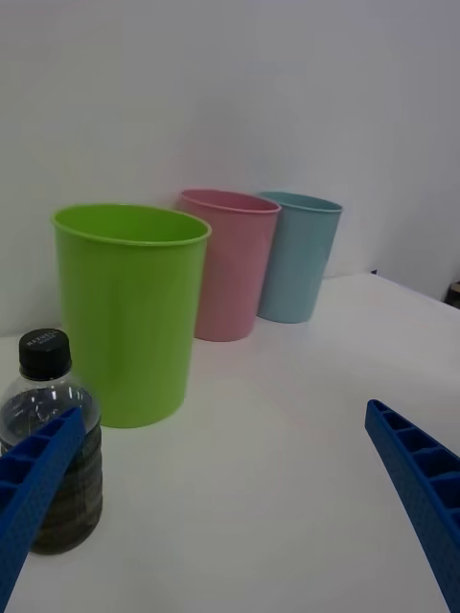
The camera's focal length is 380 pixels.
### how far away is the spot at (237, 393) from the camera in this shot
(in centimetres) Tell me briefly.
The distance from the camera to the spot at (237, 393) is 50.8 cm.

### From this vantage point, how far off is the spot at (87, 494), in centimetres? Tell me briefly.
The spot at (87, 494) sits 28.7 cm from the camera.

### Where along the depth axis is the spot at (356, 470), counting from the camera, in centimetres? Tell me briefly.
In camera coordinates, the spot at (356, 470) has a depth of 40.0 cm.

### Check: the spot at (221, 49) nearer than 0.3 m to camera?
no

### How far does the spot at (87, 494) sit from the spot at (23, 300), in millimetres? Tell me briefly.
The distance of the spot at (23, 300) from the spot at (87, 494) is about 363 mm.

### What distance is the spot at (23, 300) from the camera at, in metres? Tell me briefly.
In camera coordinates, the spot at (23, 300) has a depth of 0.552 m.

